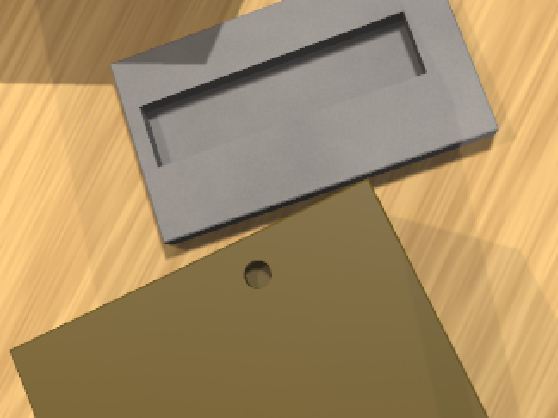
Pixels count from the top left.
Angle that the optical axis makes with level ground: 81 degrees
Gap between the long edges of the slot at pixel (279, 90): 0.02 meters
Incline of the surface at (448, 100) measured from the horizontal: 0 degrees
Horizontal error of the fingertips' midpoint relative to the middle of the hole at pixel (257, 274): 0.04 meters
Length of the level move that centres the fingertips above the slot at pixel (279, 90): 0.10 meters
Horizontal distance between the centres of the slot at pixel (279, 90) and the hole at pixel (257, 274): 0.06 meters
